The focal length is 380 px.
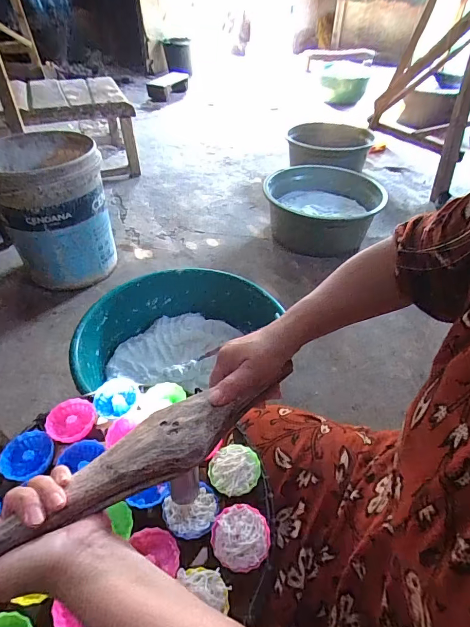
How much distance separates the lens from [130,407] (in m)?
0.540

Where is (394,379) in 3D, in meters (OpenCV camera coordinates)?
(0.383, 0.159, 0.907)

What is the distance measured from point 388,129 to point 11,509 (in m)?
2.042

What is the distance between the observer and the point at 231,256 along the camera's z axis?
4.271ft

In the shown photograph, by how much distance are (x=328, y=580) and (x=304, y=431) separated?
0.173m

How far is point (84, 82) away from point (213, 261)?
118.3 cm

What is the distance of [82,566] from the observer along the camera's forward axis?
0.276 metres

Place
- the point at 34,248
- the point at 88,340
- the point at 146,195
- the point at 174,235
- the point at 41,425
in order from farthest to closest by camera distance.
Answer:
1. the point at 146,195
2. the point at 174,235
3. the point at 34,248
4. the point at 88,340
5. the point at 41,425

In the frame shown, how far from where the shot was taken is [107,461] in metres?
0.329

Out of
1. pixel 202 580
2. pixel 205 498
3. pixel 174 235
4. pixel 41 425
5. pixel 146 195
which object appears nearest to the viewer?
pixel 202 580

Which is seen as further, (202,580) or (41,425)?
(41,425)

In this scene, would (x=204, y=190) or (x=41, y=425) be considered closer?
(x=41, y=425)

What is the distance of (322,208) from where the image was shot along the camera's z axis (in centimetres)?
135.7

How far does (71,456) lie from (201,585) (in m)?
0.218

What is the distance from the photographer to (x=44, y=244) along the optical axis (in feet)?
3.409

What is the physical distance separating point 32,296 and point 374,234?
46.00 inches

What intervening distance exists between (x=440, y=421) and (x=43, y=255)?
1.082 metres

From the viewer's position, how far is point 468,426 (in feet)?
0.899

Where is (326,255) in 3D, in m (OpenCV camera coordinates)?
(0.318, -0.201, 1.315)

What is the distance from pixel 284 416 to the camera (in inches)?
21.93

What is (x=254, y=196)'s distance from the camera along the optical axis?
1626mm

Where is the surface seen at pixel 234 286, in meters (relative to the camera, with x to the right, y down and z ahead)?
(-0.001, -0.066, 0.935)

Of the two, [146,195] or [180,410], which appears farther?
[146,195]
